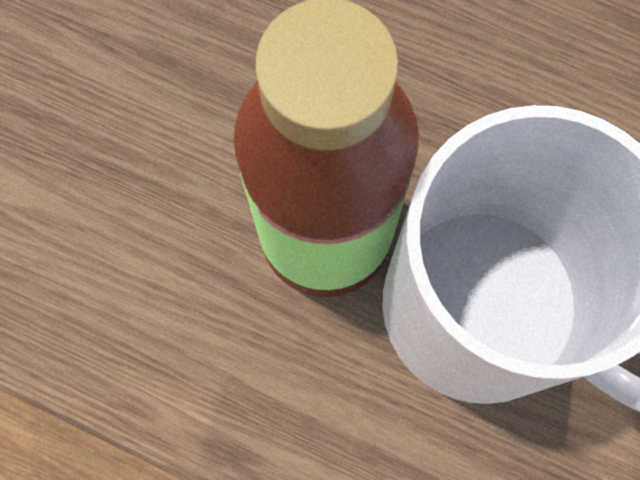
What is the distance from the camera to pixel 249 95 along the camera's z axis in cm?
22.3

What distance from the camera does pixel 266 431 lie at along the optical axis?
0.307 meters

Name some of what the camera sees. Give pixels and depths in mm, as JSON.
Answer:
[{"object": "bottle", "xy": [326, 146], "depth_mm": 192}]

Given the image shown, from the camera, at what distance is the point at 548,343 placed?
1.017 feet

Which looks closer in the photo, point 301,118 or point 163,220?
point 301,118

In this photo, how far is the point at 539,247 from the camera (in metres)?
0.319

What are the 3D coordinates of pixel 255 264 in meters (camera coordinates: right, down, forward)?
(-0.024, 0.009, 0.322)

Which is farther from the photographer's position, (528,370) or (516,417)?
(516,417)

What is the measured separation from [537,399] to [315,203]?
0.139 metres

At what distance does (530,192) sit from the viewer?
0.946ft

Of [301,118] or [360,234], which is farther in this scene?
[360,234]

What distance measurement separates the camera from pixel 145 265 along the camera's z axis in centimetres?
32.2

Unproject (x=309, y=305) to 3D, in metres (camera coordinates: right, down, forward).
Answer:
(-0.004, 0.024, 0.318)

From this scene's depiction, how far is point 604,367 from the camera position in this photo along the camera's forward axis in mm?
214

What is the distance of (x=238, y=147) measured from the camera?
0.223m

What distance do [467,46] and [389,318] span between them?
11.7 cm

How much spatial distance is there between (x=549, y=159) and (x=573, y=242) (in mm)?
50

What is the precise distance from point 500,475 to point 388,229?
0.105 metres
